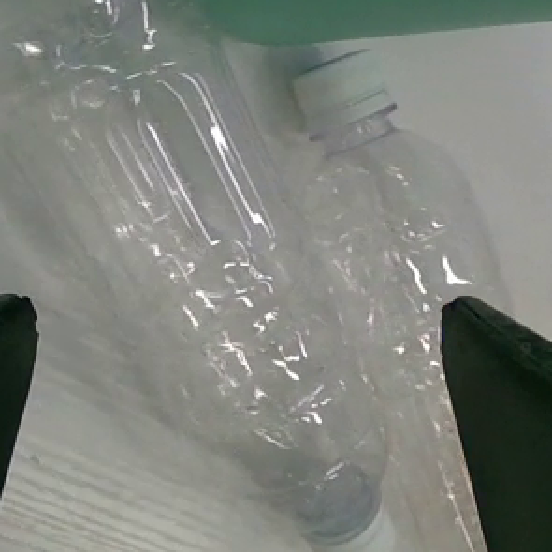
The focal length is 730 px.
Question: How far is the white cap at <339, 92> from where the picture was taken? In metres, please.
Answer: 0.242 metres

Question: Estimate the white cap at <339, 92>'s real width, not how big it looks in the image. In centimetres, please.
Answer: 3.0 centimetres

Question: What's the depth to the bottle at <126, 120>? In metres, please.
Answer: 0.231 metres

